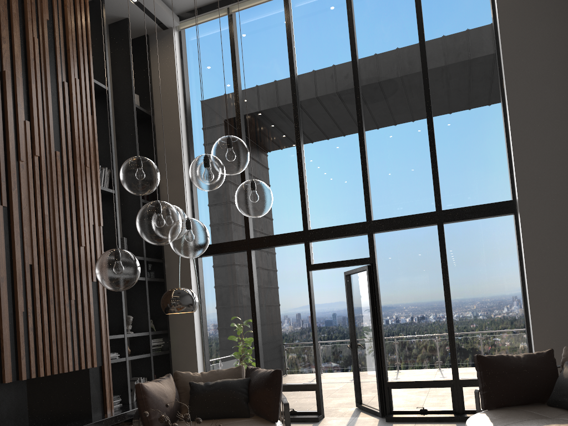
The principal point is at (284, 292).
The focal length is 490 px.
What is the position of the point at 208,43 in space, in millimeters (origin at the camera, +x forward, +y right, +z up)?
(7212, -1125, 3692)

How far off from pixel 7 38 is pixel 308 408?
5.35m

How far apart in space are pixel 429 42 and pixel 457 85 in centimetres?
67

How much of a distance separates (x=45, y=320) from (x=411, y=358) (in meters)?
4.20

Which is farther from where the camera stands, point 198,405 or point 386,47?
point 386,47

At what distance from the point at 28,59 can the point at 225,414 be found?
409 cm

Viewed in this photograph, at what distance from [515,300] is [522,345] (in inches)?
20.6

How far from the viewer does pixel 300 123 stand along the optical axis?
6.63m

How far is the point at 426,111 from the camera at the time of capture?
599 centimetres

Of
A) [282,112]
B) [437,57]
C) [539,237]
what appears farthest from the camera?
[282,112]

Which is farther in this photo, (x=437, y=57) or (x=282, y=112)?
(x=282, y=112)

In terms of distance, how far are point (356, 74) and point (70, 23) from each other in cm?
346

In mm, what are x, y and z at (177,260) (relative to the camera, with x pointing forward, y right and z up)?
(7017, -1543, 449)

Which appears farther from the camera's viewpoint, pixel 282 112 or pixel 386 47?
pixel 282 112

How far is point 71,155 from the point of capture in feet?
17.4

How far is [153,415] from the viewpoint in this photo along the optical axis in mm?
4481

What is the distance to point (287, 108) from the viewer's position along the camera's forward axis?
266 inches

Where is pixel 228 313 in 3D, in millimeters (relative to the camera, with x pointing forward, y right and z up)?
(7013, -805, -304)

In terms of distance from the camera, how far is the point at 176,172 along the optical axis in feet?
23.1

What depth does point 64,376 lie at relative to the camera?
205 inches

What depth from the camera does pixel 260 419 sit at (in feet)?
15.6

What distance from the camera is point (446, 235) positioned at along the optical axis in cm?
598

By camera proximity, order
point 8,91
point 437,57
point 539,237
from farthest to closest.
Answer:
point 437,57 → point 539,237 → point 8,91
